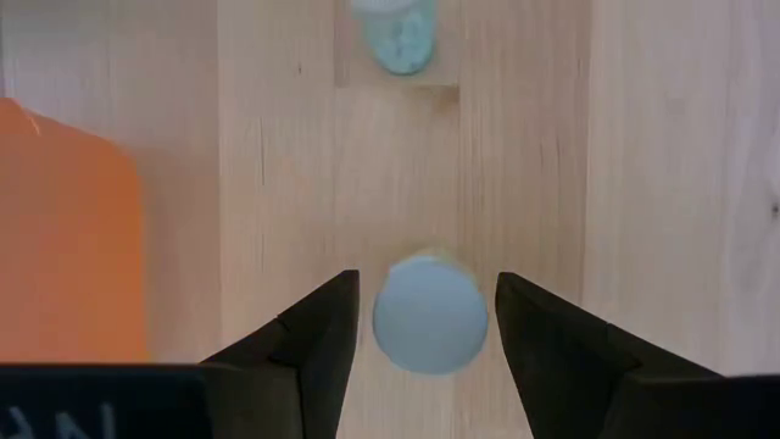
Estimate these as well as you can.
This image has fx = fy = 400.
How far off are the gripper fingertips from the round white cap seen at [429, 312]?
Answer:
approx 19 mm
